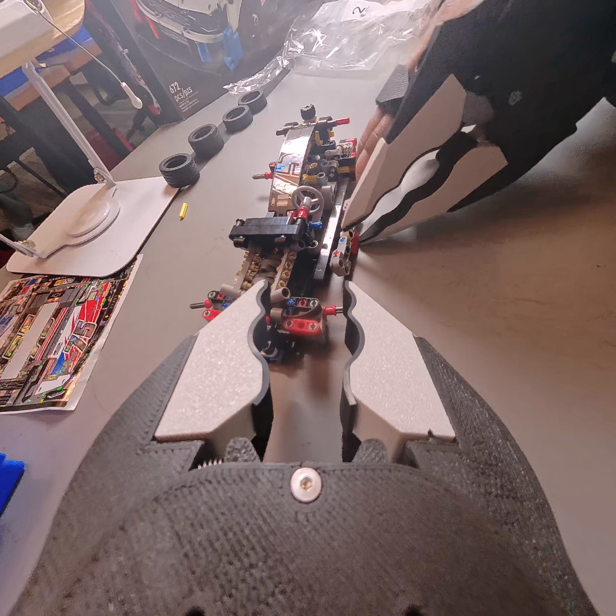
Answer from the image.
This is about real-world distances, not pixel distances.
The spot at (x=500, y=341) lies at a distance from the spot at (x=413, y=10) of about 0.476 meters.
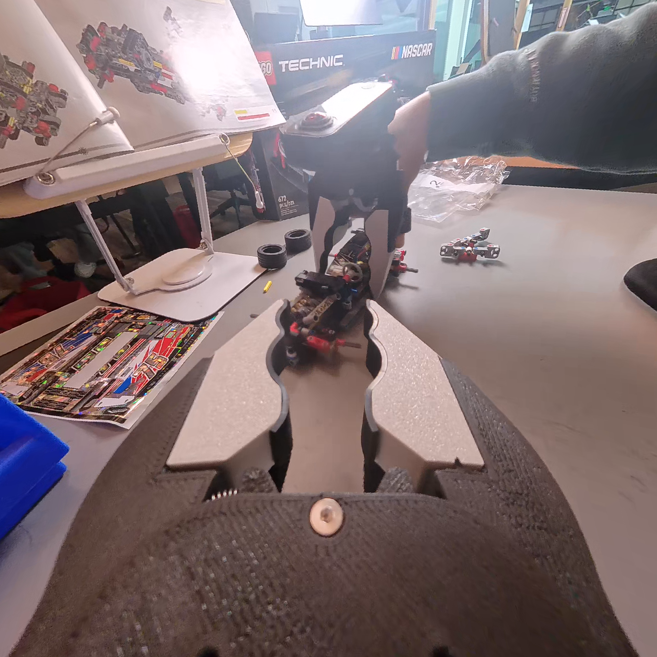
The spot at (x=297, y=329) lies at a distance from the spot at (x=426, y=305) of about 0.152 meters.
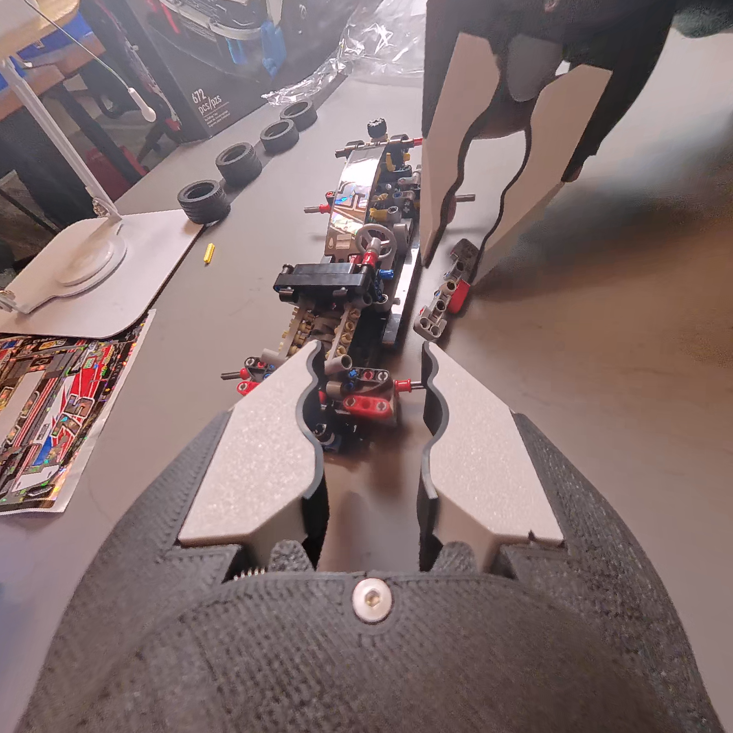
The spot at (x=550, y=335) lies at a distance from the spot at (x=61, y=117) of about 2.460 meters.
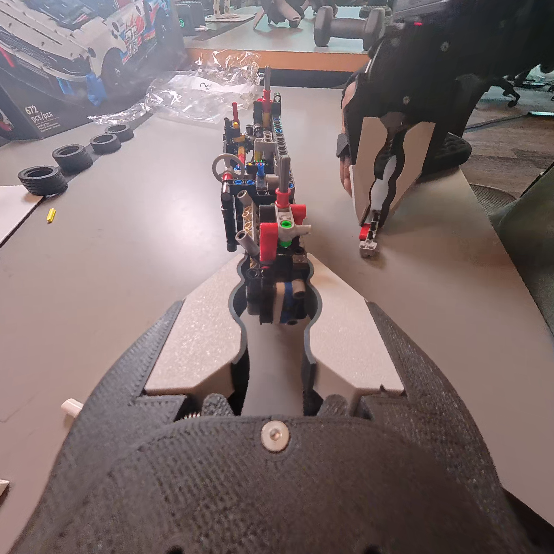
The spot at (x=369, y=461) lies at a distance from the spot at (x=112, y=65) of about 0.698 meters.
